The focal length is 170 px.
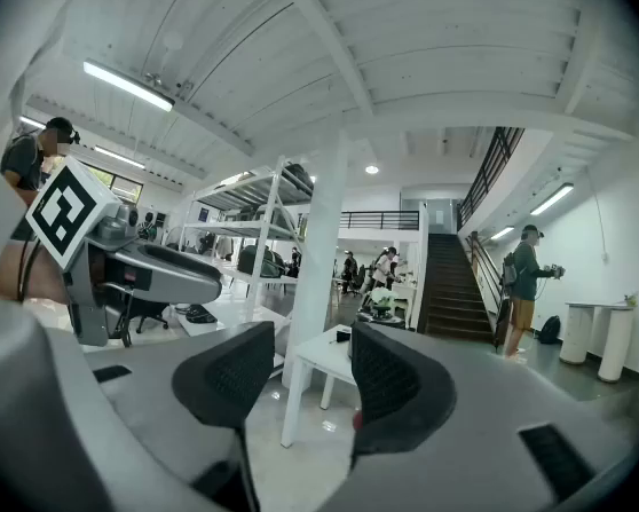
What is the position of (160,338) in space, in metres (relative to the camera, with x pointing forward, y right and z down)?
(1.559, -1.897, 1.061)

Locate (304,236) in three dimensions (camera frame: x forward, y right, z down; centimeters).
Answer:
(168.7, -15.2, -19.1)

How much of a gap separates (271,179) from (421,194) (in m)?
7.584

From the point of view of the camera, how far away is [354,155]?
6.938 m

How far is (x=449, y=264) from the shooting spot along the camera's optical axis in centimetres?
425.6

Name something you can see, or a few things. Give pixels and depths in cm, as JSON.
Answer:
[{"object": "table", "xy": [325, 352], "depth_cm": 88.3}]

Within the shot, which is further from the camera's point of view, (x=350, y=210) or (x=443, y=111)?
(x=350, y=210)

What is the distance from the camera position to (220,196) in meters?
1.894

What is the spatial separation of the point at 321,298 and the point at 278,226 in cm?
75.7

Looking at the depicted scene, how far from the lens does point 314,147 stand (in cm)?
190.8

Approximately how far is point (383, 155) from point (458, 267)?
5442mm

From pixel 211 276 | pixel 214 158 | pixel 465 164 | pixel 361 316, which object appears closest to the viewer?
pixel 211 276

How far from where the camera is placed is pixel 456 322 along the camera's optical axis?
262.1cm

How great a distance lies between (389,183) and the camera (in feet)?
23.183

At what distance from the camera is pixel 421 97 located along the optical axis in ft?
3.740

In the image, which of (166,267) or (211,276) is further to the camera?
(211,276)

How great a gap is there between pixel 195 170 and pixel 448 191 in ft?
29.410

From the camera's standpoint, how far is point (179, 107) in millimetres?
1320
